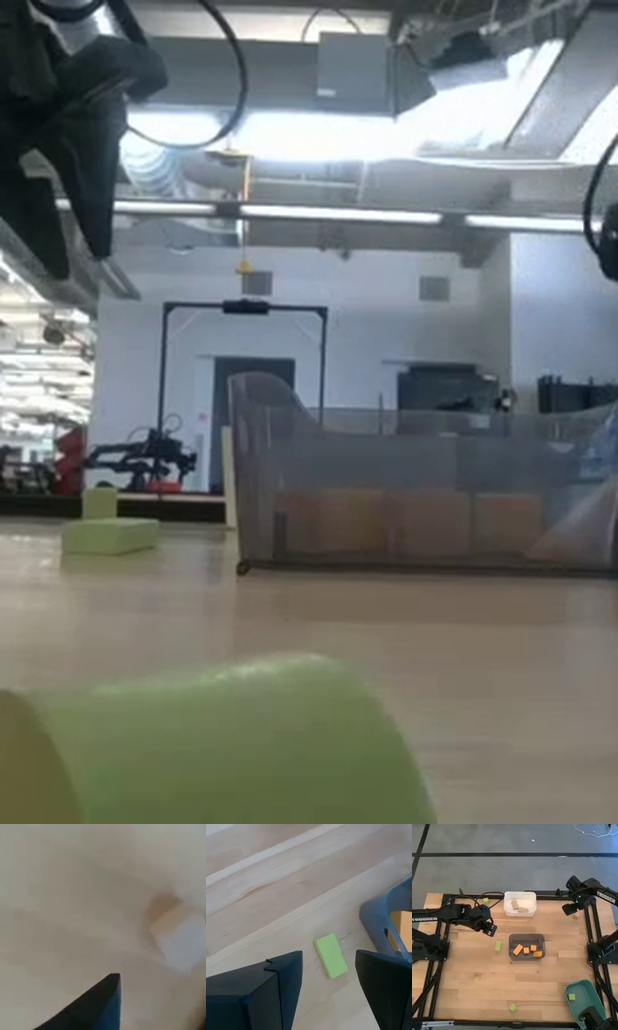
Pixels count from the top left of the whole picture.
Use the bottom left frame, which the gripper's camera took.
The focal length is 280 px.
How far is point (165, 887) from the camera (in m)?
0.175
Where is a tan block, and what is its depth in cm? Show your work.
Pixel: (182, 937)
Edges: (168, 909), (199, 963)
Size in pixels = sqrt((199 - 168)^2 + (963 - 909)^2) = 62 px
True size: about 3.9 cm
Depth = focal length * true size / size in pixels = 280 * 3.9 / 62 = 17.6 cm
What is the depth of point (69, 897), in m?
0.172
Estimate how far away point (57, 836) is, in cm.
16.0
